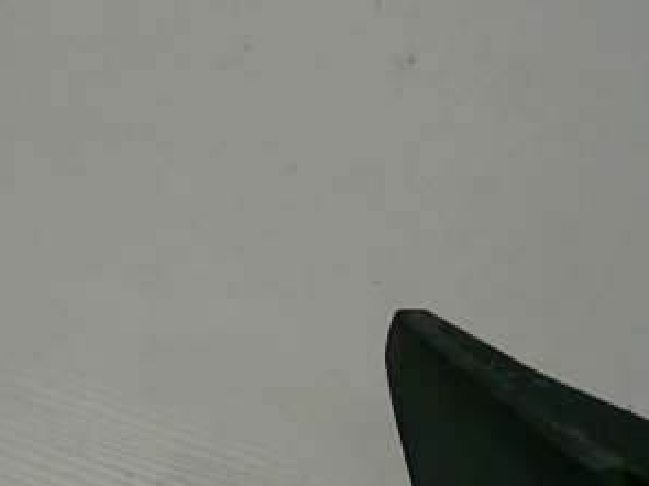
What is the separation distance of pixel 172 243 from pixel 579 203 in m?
0.220

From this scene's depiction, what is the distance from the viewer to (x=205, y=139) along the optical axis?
46.0 cm

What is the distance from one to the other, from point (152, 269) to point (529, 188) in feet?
0.683

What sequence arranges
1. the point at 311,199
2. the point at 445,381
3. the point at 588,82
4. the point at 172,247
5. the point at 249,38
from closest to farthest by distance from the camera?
the point at 445,381 < the point at 172,247 < the point at 311,199 < the point at 249,38 < the point at 588,82

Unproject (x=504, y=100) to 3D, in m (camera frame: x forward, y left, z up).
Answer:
(0.511, -0.100, 0.081)

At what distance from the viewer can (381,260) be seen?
17.72 inches

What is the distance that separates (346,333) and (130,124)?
159mm

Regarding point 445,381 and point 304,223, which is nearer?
point 445,381

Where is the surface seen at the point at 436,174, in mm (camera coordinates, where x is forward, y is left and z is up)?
(479, -58, 37)

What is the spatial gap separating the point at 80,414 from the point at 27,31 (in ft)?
0.733

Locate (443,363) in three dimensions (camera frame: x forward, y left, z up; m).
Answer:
(0.127, -0.016, -0.017)

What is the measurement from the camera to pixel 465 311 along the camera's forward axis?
44.7 centimetres

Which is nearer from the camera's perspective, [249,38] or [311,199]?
[311,199]

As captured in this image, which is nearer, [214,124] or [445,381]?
[445,381]

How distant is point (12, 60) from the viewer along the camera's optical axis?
1.498 ft

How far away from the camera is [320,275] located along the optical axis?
17.29 inches

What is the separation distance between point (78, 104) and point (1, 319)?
0.423 feet

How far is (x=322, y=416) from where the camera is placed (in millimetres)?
408

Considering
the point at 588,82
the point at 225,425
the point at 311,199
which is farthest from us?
the point at 588,82

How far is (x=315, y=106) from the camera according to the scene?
0.483m

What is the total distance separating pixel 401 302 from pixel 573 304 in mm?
88

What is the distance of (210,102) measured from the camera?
470 mm

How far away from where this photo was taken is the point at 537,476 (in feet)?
0.324
